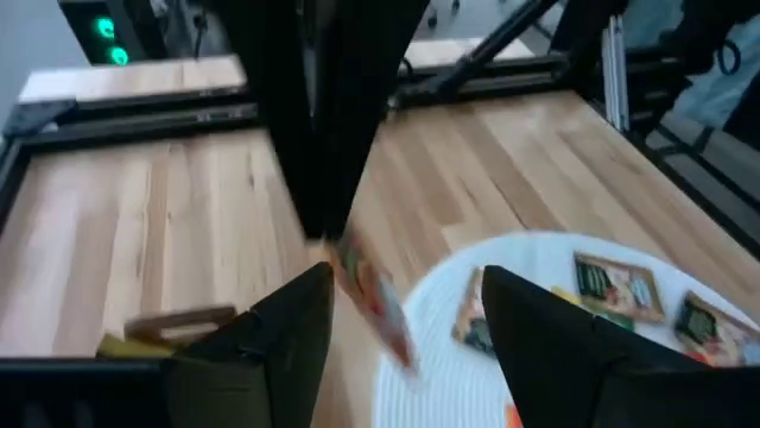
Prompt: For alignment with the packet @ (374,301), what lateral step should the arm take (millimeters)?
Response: Maybe 13 millimeters to the left.

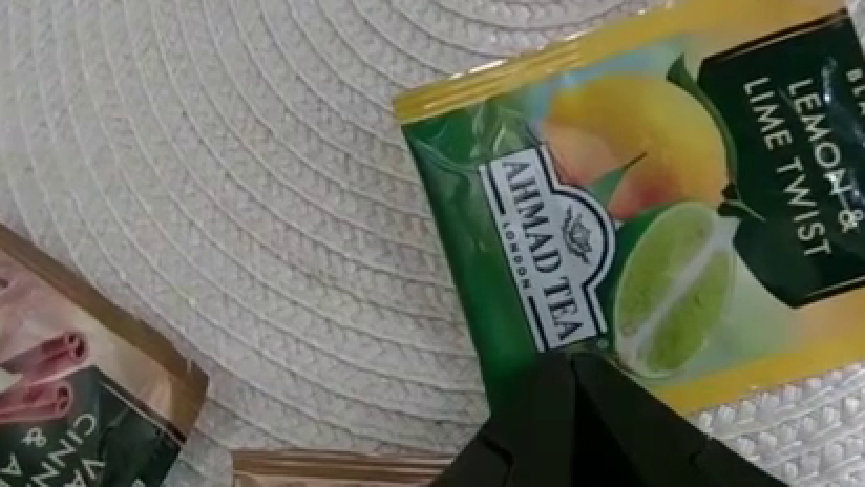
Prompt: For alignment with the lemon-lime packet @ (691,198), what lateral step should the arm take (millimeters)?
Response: Maybe 17 millimeters to the right.

